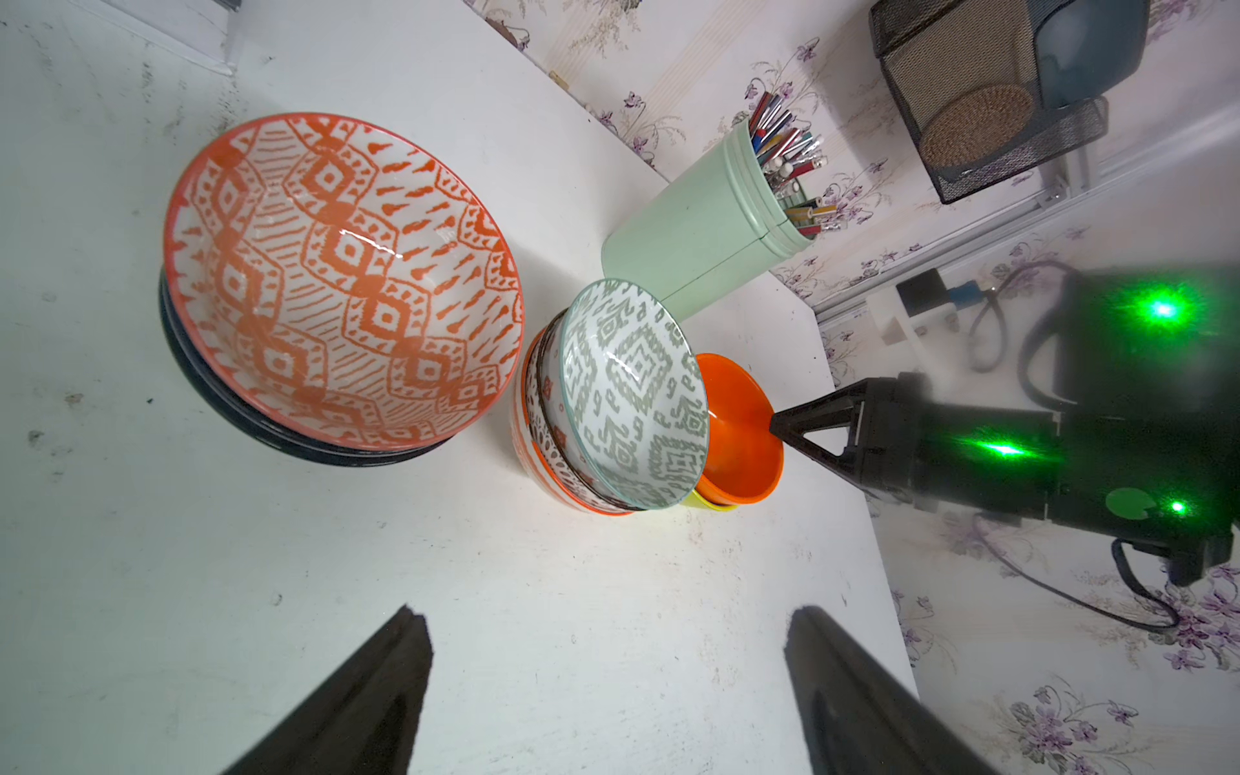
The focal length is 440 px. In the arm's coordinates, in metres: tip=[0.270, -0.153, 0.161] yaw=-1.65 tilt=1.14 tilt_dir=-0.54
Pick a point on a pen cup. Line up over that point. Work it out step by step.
Pen cup: at (712, 232)
Where the gripper would land: (372, 625)
Error right in the picture: about 0.148 m
Error up in the picture: about 0.246 m
Picture right, in the arm's axes = (cos(yaw), sin(yaw)) = (cos(-1.65), sin(-1.65)) = (-0.079, -0.997)
Picture up, in the arm's axes = (-sin(yaw), cos(yaw)) = (0.997, -0.079)
Move = error right * picture right + error up * picture up = 0.148 * (-0.079, -0.997) + 0.246 * (0.997, -0.079) = (0.234, -0.167) m
Goal = tip + move = (0.270, -0.153) + (0.234, -0.167) = (0.504, -0.320) m
Distance to move = sqrt(0.234^2 + (-0.167)^2) = 0.287 m
Lined up to begin with (within 0.02 m)? 0.287 >= 0.02, so no
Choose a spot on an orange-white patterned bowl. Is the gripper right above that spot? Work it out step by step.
Orange-white patterned bowl: at (346, 283)
Where the gripper would land: (372, 625)
Error right in the picture: about -0.054 m
Error up in the picture: about 0.126 m
Picture right, in the arm's axes = (cos(yaw), sin(yaw)) = (cos(-1.65), sin(-1.65)) = (-0.079, -0.997)
Picture up, in the arm's axes = (-sin(yaw), cos(yaw)) = (0.997, -0.079)
Move = error right * picture right + error up * picture up = -0.054 * (-0.079, -0.997) + 0.126 * (0.997, -0.079) = (0.130, 0.044) m
Goal = tip + move = (0.270, -0.153) + (0.130, 0.044) = (0.400, -0.109) m
Distance to move = sqrt(0.130^2 + 0.044^2) = 0.137 m
Lined up (within 0.02 m)? 0.137 >= 0.02, so no
